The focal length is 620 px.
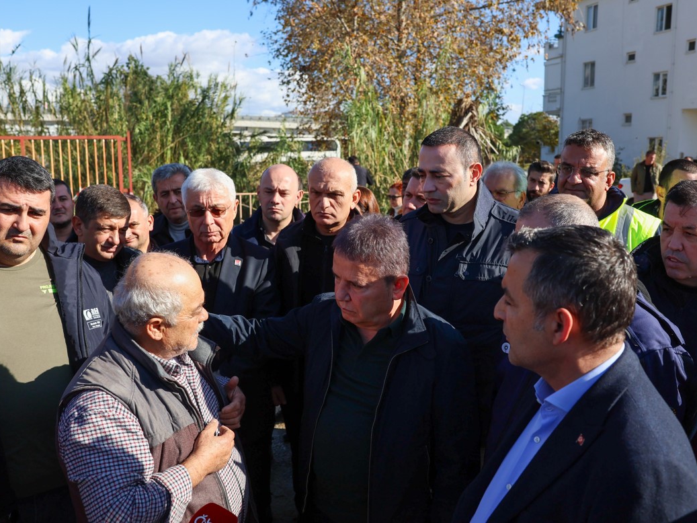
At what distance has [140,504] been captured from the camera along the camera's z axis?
197 centimetres

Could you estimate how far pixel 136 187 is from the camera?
11.6 metres

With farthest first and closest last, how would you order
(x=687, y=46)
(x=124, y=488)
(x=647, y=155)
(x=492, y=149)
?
1. (x=687, y=46)
2. (x=492, y=149)
3. (x=647, y=155)
4. (x=124, y=488)

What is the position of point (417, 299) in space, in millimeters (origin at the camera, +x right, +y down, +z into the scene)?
(347, 192, 3113)

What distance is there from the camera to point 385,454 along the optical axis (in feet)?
8.08

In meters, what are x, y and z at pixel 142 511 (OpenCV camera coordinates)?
(-0.64, 0.78, 1.97)

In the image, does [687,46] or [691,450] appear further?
[687,46]

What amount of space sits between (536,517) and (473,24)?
16874 millimetres

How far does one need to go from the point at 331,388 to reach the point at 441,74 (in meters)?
13.8

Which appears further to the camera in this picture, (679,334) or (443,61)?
(443,61)

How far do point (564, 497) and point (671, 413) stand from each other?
0.36 metres

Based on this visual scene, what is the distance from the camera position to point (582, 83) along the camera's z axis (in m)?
33.0

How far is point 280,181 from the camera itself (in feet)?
14.5

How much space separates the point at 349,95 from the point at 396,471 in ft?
43.9

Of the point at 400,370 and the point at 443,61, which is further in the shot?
the point at 443,61

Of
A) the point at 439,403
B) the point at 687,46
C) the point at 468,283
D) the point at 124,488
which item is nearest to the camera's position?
the point at 124,488

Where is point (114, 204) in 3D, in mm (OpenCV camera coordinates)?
(-1405, -342, 3788)

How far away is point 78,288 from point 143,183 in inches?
358

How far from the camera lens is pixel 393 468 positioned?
247 centimetres

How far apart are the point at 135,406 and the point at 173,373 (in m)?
0.21

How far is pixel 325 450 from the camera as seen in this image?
2596 millimetres

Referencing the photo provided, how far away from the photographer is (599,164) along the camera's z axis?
12.5ft

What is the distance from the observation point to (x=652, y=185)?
32.7ft
